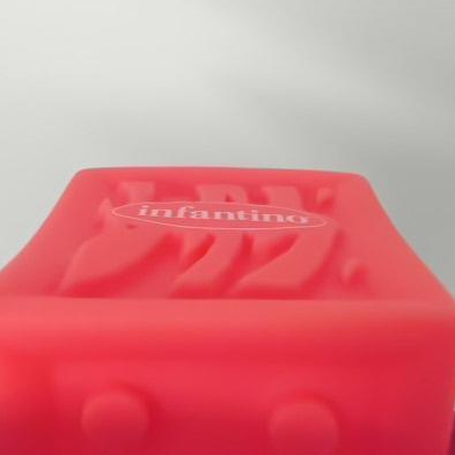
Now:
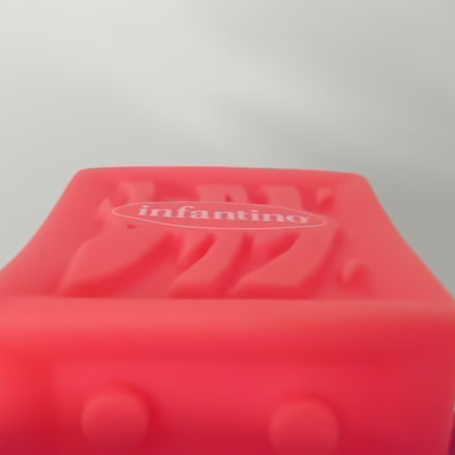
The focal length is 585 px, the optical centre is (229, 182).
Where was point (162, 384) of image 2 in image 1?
moved
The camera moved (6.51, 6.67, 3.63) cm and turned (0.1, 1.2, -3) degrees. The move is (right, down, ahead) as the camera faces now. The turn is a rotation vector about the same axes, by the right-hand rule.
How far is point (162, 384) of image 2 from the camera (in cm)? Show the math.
In image 1: it moved, so can't triangulate
Estimated depth ≈ 7.2 cm
